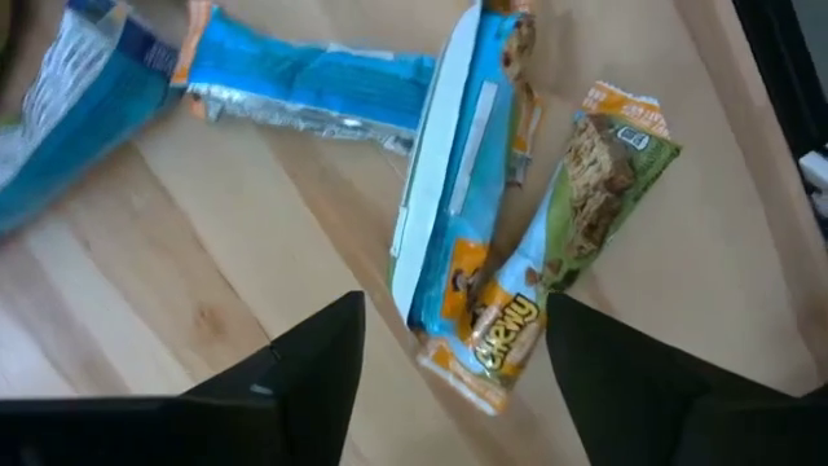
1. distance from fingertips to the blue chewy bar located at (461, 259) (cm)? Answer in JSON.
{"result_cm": 4.6}
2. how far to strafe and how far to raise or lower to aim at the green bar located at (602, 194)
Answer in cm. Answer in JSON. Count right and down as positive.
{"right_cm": 5.8, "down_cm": -1.7}
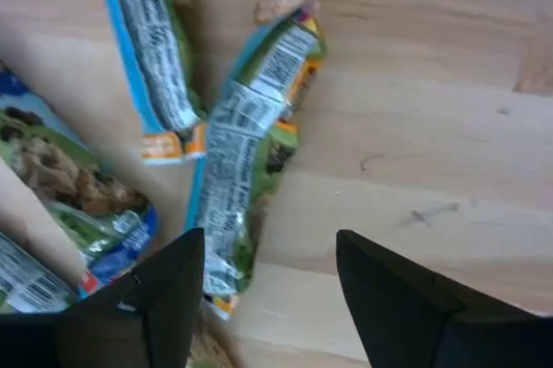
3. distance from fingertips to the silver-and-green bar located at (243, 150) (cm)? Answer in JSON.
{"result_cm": 3.6}
